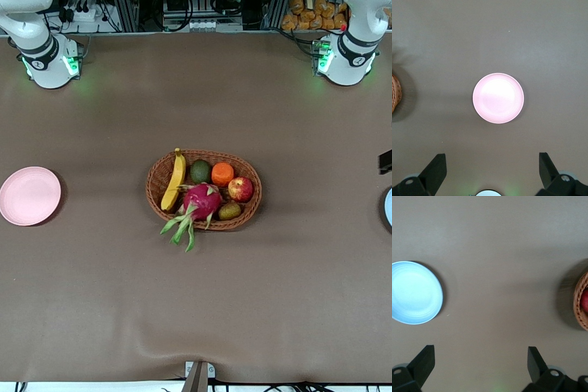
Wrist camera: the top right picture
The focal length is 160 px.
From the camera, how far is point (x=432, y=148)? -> 69.9 cm
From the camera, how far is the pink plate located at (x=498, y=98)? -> 62.3 cm
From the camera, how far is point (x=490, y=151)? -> 67.0 cm
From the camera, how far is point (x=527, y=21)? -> 57.4 cm
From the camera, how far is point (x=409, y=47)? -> 64.4 cm
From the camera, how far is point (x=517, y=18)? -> 57.7 cm
